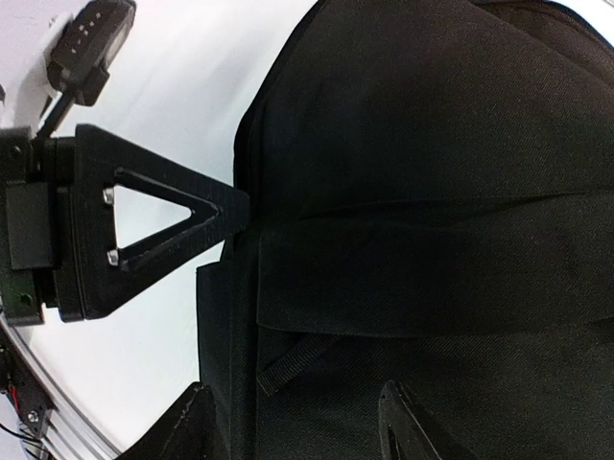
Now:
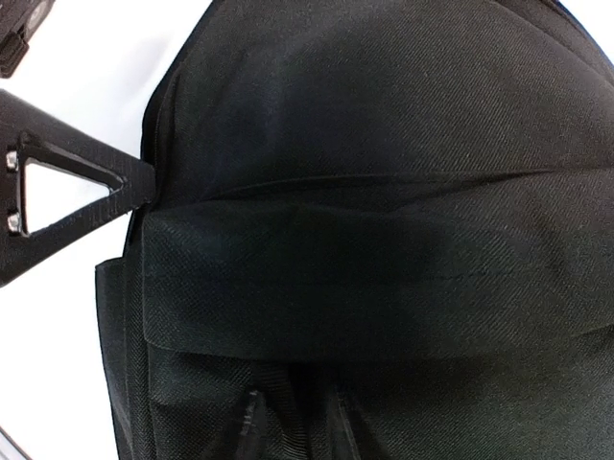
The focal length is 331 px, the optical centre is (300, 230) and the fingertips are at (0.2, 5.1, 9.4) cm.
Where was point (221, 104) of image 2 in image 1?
[305, 134]
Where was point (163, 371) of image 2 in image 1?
[271, 348]
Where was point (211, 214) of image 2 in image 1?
[311, 229]
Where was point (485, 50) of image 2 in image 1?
[526, 87]
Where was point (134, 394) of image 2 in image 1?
[237, 372]
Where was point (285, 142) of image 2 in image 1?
[365, 169]
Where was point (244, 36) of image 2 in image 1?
[321, 73]
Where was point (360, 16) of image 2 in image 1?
[420, 58]
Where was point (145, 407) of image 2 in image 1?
[247, 381]
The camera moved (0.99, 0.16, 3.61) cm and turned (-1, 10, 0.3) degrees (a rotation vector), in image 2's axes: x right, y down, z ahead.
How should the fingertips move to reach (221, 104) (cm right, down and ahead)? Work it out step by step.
Match in image 1: (305, 134)
Lens distortion: too large to triangulate
Depth ≈ 15.9 cm
Right of the camera ≈ -4.1 cm
Down from the camera ≈ -6.5 cm
Offset = (right, down, depth) - fingertips = (-4.1, -6.5, 15.9) - (0.2, 5.1, 9.4) = (-4.3, -11.6, 6.5) cm
If I closed now, would that point be between the fingertips? no
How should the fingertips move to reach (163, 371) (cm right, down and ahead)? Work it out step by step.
Match in image 1: (271, 348)
Lens distortion: too large to triangulate
Depth ≈ 9.8 cm
Right of the camera ≈ -4.6 cm
Down from the camera ≈ 4.7 cm
Offset = (right, down, depth) - fingertips = (-4.6, 4.7, 9.8) - (0.2, 5.1, 9.4) = (-4.8, -0.4, 0.4) cm
If I closed now, would that point be between the fingertips? maybe
